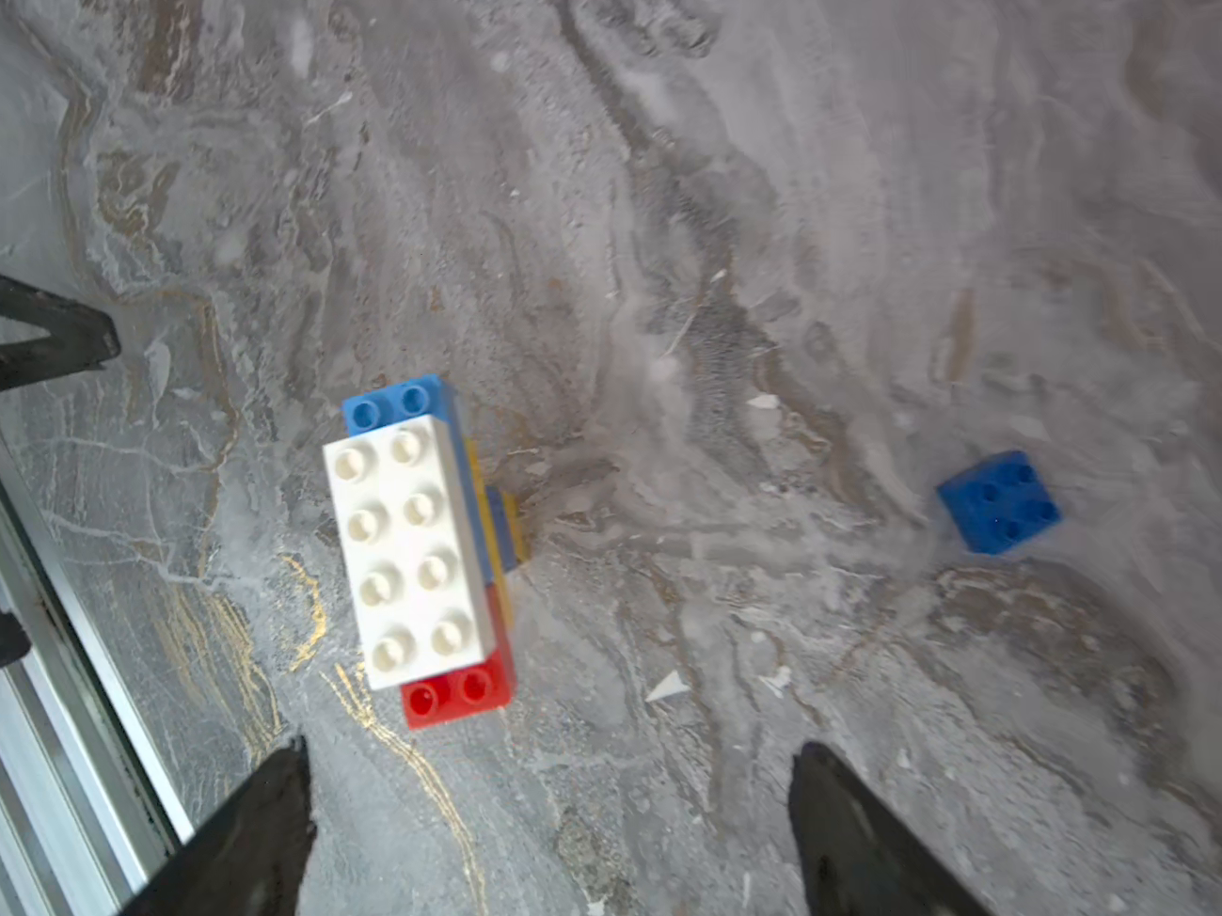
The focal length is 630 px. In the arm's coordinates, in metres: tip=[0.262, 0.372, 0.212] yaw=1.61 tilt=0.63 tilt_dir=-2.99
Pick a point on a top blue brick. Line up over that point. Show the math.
Top blue brick: pixel (1000, 506)
Where the gripper would land: (594, 618)
Offset right in the picture: about 0.175 m
Offset up in the picture: about 0.049 m
Picture right, in the arm's axes = (cos(yaw), sin(yaw)) = (cos(1.61), sin(1.61)) = (-0.039, 0.999)
Picture up, in the arm's axes = (-sin(yaw), cos(yaw)) = (-0.999, -0.039)
Move = offset right * picture right + offset up * picture up = 0.175 * (-0.039, 0.999) + 0.049 * (-0.999, -0.039) = (-0.056, 0.173) m
Target = tip + move = (0.262, 0.372) + (-0.056, 0.173) = (0.206, 0.545) m
Length of the move = sqrt((-0.056)^2 + 0.173^2) = 0.182 m
Lined up before moving (within 0.02 m)? 0.182 >= 0.02, so no
